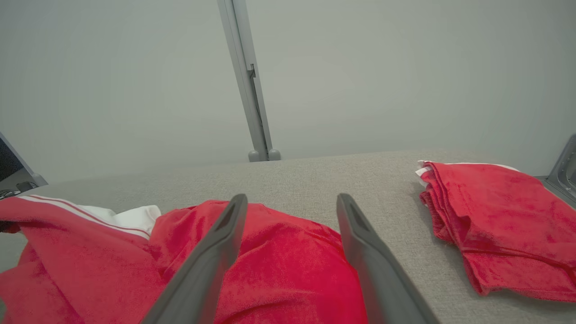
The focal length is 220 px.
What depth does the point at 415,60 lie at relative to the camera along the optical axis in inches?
22.42

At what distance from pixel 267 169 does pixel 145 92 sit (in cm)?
55.2

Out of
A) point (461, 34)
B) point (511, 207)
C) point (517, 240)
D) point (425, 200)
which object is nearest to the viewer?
point (517, 240)

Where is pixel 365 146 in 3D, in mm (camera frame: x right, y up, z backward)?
(257, 110, -723)

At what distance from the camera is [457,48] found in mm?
542

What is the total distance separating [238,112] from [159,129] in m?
0.29

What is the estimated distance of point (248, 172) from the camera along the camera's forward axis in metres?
0.40

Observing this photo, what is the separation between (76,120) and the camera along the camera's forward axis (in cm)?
75.8

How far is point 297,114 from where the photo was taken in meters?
0.69

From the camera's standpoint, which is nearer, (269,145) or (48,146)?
(269,145)

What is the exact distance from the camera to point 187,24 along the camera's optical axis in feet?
1.88

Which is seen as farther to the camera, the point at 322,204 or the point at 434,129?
the point at 434,129

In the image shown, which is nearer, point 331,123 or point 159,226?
point 159,226

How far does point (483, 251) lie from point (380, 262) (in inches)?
6.85

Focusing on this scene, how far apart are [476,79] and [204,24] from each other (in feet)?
2.41

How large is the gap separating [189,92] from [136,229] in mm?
559

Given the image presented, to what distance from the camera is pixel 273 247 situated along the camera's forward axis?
21.4 cm

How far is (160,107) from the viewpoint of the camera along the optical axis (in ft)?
2.33

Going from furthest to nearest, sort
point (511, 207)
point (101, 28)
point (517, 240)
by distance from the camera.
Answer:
point (101, 28) → point (511, 207) → point (517, 240)

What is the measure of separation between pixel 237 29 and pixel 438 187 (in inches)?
23.73

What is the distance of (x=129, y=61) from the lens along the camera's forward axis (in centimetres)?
63.6

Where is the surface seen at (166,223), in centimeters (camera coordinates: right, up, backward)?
(-13.0, -4.6, -24.1)

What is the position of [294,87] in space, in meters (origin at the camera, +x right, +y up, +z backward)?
(0.022, 0.269, -0.639)
